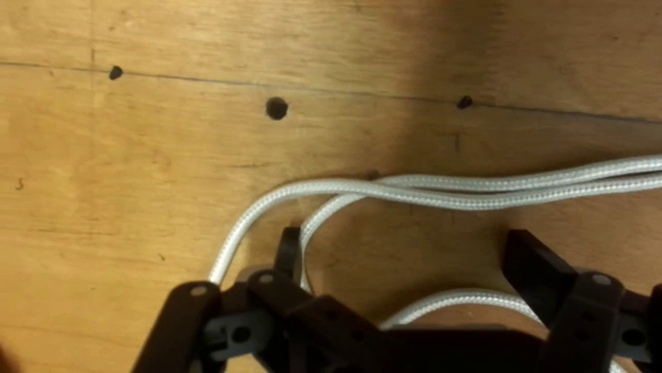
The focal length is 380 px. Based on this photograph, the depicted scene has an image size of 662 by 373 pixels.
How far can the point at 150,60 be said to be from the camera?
0.16m

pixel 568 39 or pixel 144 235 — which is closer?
pixel 568 39

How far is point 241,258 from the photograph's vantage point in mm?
169

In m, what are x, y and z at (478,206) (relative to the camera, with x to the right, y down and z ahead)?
(0.060, 0.007, 0.155)

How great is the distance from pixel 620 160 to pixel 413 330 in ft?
0.39

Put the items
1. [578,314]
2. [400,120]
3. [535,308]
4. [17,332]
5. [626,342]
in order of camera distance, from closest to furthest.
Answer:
[578,314] < [626,342] < [535,308] < [400,120] < [17,332]

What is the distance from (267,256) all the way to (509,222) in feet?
0.34

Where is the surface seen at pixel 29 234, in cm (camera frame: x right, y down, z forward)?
(-13.8, 2.1, 17.3)

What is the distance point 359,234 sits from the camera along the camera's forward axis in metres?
0.17

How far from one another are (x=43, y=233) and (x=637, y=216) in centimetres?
25.8

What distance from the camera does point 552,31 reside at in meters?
0.15

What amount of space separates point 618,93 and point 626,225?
2.14 inches

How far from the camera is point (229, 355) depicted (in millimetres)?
113

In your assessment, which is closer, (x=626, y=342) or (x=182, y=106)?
(x=626, y=342)

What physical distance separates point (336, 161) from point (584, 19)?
11.2cm

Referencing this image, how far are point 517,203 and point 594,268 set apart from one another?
0.05 meters

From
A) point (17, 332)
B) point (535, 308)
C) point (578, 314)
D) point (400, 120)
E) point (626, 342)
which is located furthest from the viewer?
point (17, 332)

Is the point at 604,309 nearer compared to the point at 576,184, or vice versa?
the point at 604,309

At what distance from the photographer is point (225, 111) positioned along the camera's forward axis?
16.1 centimetres

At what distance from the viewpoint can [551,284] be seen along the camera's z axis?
0.13m

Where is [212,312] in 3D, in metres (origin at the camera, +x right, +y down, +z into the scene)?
(-0.032, 0.033, 0.102)

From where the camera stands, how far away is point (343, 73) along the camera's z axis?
0.512 feet

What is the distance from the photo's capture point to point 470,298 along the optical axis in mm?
163
